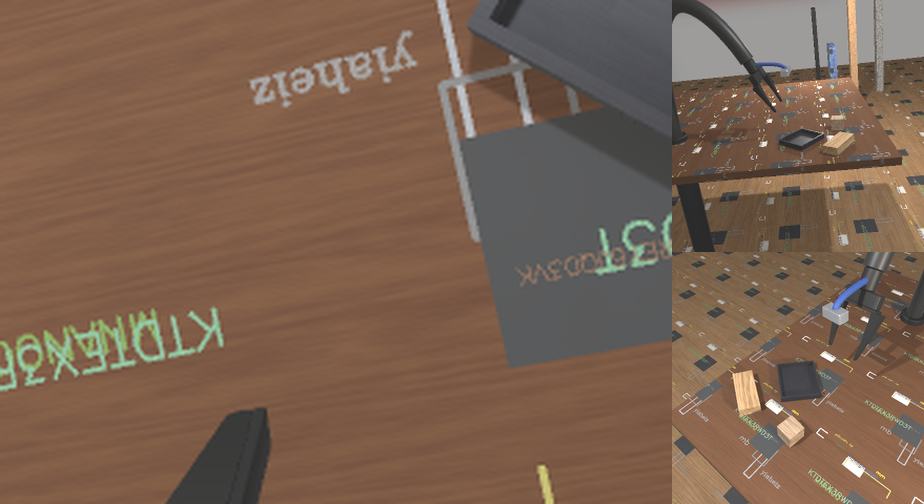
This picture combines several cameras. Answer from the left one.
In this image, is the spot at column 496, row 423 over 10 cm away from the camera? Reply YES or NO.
YES

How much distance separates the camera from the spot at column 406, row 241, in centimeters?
24

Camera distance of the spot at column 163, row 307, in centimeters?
26

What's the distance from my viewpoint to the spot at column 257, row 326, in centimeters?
25

